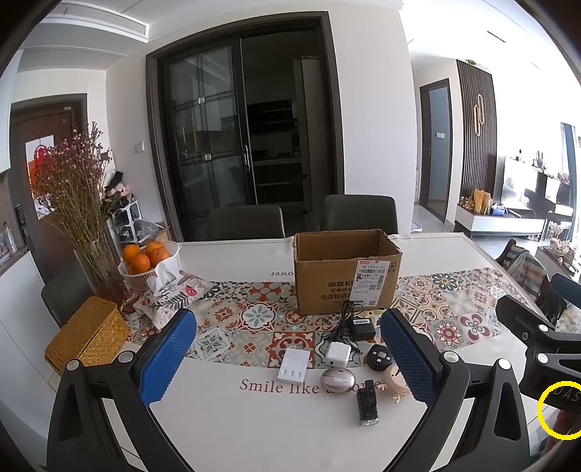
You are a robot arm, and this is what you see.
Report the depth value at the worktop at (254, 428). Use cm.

Its depth is about 27.9 cm.

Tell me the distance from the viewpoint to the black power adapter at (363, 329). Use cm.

I'd say 42.9 cm.

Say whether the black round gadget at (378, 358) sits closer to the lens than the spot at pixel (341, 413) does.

nope

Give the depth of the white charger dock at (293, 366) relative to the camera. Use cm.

The depth is 38.0 cm.

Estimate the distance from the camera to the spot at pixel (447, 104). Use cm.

About 227.0 cm.

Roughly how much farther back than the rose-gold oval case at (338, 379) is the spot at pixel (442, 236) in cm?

Just about 48.5 cm.

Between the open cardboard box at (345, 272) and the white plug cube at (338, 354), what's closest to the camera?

The white plug cube, by the look of it.

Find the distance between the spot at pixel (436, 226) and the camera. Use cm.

Estimated at 263.3 cm.

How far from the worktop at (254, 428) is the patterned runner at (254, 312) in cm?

Straight line: 30.3 cm.

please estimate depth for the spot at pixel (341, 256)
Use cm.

The spot at pixel (341, 256) sits about 61.2 cm away.

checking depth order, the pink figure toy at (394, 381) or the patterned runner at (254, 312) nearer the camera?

The pink figure toy is nearer.

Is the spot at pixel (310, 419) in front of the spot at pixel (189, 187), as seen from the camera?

yep

